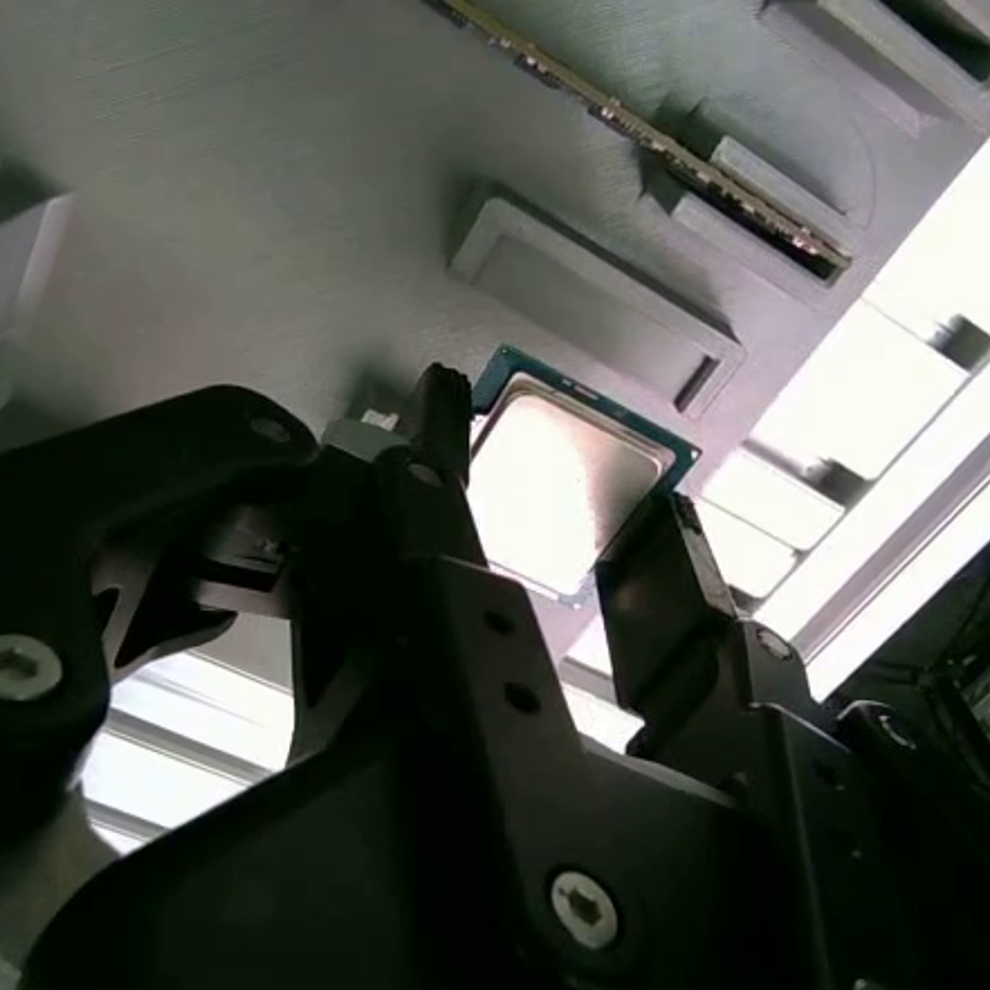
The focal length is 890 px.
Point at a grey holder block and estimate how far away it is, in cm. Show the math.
Pixel: (519, 257)
Opposite edges: (472, 227), (725, 381)
Span in the image = sqrt((725 - 472)^2 + (381 - 227)^2) = 296 px
Actual span ≈ 5.7 cm
Depth = focal length * actual span / span in the image = 890 * 5.7 / 296 = 17.1 cm
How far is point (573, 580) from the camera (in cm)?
15.8
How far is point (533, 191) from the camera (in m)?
0.17
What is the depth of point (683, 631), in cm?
13.3
